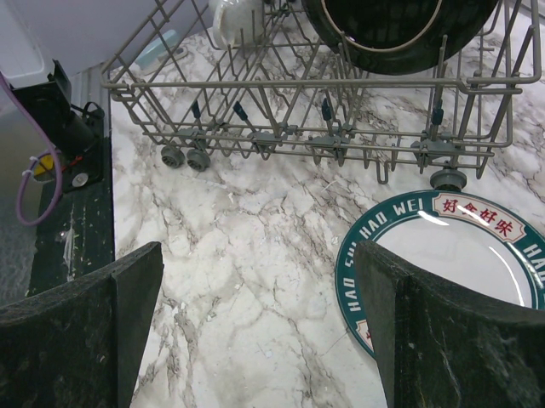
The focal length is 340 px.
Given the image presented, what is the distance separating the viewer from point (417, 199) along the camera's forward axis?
1.200 ft

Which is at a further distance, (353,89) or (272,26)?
(272,26)

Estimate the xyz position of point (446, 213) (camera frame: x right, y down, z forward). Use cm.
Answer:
(18.5, 0.9, 35.6)

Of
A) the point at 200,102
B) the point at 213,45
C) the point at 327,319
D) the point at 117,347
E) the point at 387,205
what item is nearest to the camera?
the point at 117,347

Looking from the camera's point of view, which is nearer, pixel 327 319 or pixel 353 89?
pixel 327 319

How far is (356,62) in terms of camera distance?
433 mm

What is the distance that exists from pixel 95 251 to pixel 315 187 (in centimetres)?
31.6

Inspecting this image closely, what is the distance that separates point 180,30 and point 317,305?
698 millimetres

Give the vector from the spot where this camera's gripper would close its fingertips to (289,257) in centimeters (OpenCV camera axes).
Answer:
(2.4, 4.1, 23.9)

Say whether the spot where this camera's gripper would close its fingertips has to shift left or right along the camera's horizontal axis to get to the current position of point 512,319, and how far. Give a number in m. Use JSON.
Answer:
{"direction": "right", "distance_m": 0.049}

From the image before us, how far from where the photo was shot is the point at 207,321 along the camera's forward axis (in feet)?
1.21

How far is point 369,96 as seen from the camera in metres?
0.50

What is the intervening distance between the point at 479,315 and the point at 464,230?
0.33 m

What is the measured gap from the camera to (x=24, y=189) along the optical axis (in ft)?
1.90

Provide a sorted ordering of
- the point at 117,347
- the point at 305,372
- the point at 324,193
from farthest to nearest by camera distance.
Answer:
the point at 324,193
the point at 305,372
the point at 117,347

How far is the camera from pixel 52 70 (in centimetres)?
48.5

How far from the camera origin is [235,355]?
0.34 meters

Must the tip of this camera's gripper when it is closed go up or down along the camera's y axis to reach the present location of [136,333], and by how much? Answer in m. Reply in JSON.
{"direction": "down", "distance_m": 0.027}

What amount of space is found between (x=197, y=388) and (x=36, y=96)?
1.510ft

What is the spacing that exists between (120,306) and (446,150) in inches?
12.16

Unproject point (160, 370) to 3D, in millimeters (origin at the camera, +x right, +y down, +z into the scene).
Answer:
(-120, 175, 352)

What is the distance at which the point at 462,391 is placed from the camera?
2.77 inches

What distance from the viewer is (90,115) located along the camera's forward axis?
640 millimetres

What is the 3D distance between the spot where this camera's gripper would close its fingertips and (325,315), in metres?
0.22

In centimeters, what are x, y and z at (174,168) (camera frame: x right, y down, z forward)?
(-15.5, -5.7, 51.8)

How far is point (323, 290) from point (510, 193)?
23.2 centimetres
